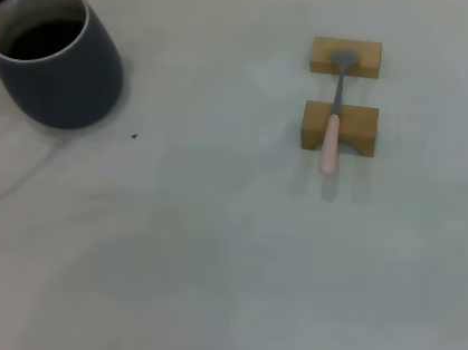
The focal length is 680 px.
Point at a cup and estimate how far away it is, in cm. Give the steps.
Location: (56, 58)
Edge pixels: (7, 88), (104, 30)
Span in pixels = sqrt((104 - 7)^2 + (88 - 30)^2) = 113 px
Actual span: about 9.0 cm
Distance = focal length * actual span / span in pixels = 680 * 9.0 / 113 = 54.2 cm
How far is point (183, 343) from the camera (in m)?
0.488
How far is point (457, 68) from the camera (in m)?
0.616
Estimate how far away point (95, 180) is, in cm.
55.9
